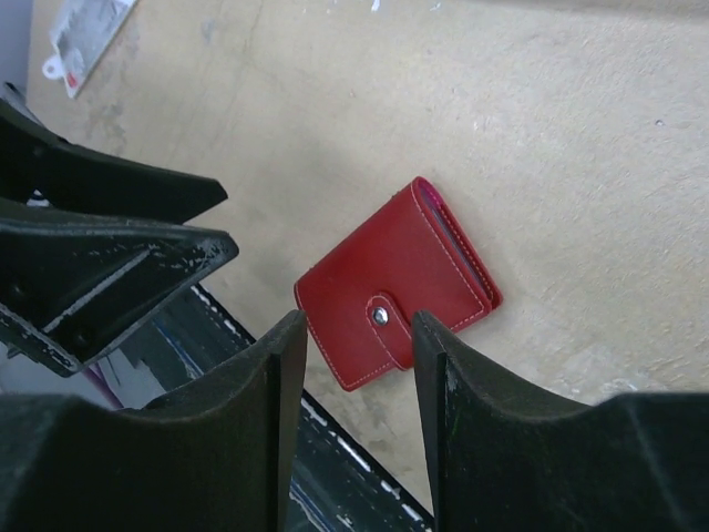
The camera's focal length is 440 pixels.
From where the camera is, is point column 515, row 334 the more distant one compared to point column 367, row 378? Format: JSON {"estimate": false}
Compute the depth of point column 311, row 175 in camera coordinates. (in centimeters) Format: JSON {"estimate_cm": 27.2}
Give me the difference in range between point column 218, row 341 and point column 223, row 379, the first being farther. (in centimeters) Format: JSON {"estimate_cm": 25.8}
Give me the direct distance from point column 650, row 110 to point column 311, row 175. (in centimeters) Format: JSON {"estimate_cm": 17.8}
Compute the depth of point column 650, row 110 in camera coordinates. (in centimeters) Format: JSON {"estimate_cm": 16.6}
